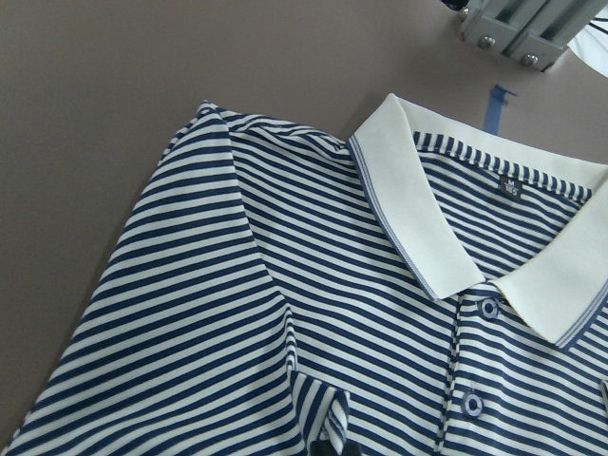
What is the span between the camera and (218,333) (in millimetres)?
197

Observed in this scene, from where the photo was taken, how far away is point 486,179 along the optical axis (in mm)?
270

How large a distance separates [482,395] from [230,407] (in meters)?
0.121

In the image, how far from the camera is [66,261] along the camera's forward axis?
203 millimetres

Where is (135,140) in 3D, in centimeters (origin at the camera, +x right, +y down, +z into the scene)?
(-8.9, -4.8, 23.4)

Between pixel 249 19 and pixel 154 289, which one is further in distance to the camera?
pixel 249 19

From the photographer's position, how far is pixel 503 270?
0.253 m

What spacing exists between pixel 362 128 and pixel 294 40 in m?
0.079

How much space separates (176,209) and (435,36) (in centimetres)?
22.3

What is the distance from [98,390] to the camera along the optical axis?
7.06 inches

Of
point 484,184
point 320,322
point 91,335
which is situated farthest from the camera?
point 484,184

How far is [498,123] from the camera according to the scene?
29.4 cm

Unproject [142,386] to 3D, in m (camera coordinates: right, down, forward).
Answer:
(-0.067, 0.065, 0.183)

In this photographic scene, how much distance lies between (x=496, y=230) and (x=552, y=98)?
0.125 meters

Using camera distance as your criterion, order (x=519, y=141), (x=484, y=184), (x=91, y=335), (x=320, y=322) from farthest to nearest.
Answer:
(x=519, y=141) > (x=484, y=184) > (x=320, y=322) > (x=91, y=335)

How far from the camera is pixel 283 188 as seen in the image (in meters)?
0.247

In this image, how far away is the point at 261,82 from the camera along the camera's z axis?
0.872 ft

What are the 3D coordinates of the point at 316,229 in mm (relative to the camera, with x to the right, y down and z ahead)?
(7, -1, 240)

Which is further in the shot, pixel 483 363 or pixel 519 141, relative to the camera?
pixel 519 141

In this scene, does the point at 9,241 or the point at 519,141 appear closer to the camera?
the point at 9,241

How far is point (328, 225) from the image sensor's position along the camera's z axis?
0.242 m

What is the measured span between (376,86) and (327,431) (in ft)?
0.684
